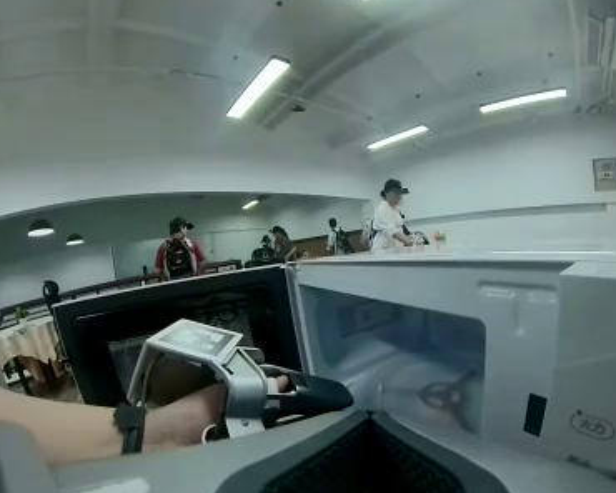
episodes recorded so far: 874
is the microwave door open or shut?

it's open

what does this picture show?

a wrist-level view of a hand with a metal device strapped on it next to a white microwave, with people working in a large room behind.

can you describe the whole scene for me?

a hand wearing a metal device with a flat panel on top is reaching in by an open microwave, with dark gripper parts along the bottom edge. behind it is a big white room with strip lights on the ceiling and a few people in dark caps. there's also a table with a pale cloth off to the left.

Nearer to camera: the surface at <193, 107>, or the point near <428, 378>?

The point near <428, 378> is in front.

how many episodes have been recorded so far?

874 episodes have been recorded so far.

